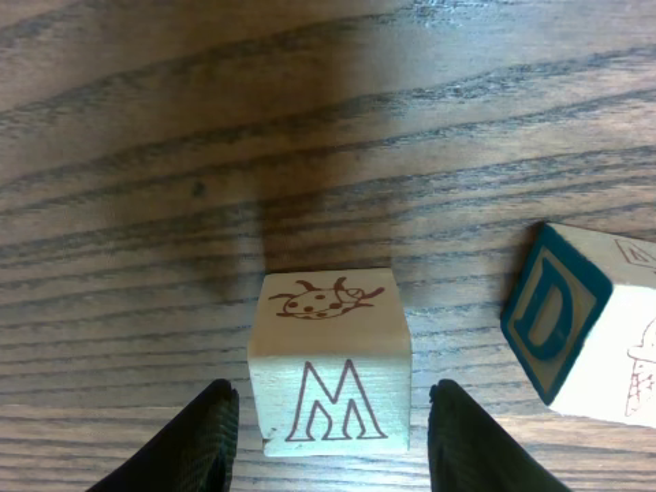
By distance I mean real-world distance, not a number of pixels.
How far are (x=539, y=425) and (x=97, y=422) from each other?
129 mm

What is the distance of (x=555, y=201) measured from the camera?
0.10 meters

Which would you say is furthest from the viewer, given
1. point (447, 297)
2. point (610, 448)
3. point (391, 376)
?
point (610, 448)

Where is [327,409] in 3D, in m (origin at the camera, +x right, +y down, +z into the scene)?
(0.000, 0.032, 0.086)

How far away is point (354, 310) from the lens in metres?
0.09

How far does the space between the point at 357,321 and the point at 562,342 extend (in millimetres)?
40

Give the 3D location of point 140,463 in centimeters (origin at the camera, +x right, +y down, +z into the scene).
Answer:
(-2.6, 3.0, 6.1)

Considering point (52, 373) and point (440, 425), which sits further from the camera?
point (52, 373)

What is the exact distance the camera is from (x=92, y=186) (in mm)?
100

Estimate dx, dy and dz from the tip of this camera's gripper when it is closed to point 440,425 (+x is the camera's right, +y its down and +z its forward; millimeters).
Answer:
(23, 0, -11)

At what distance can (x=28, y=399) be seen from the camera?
126 mm

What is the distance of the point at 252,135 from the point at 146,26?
0.094 feet

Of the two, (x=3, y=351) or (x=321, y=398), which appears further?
(x=3, y=351)

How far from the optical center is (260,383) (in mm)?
83

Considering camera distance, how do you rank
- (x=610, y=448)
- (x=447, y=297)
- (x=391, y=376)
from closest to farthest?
(x=391, y=376) < (x=447, y=297) < (x=610, y=448)

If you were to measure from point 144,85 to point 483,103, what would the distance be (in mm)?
70

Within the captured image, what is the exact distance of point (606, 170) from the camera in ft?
0.32

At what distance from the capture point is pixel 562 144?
94 millimetres

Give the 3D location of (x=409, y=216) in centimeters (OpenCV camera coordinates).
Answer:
(1.9, -0.7, 10.1)

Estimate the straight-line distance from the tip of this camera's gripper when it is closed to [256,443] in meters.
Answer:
0.05

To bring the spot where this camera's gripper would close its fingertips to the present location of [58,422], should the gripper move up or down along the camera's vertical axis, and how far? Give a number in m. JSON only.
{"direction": "down", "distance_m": 0.018}

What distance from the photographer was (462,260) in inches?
4.17

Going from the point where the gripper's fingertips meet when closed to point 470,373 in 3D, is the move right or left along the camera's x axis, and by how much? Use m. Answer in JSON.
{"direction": "right", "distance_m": 0.040}

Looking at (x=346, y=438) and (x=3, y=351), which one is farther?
(x=3, y=351)

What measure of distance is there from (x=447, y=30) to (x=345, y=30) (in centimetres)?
2.0

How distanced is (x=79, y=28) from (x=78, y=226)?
0.04m

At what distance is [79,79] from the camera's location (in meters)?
0.09
